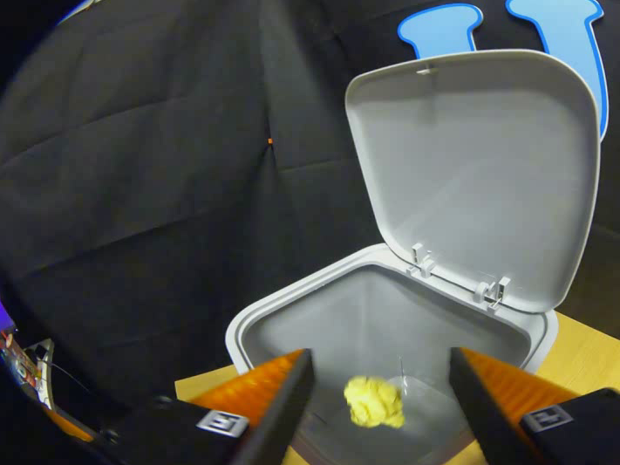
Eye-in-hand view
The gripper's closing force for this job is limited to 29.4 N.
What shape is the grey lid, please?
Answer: Roughly four-sided with rounded corners
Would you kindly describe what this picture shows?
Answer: A gripper with black and orange fingers is over an open grey bin holding a crumpled yellow item, with a dark cloth backdrop behind it.
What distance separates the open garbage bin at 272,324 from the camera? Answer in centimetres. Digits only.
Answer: 26.4
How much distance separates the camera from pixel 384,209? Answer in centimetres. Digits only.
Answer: 30.1
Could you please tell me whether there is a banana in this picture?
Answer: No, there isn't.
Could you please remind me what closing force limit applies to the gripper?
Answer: The gripper's closing force is limited to 29.4 N.
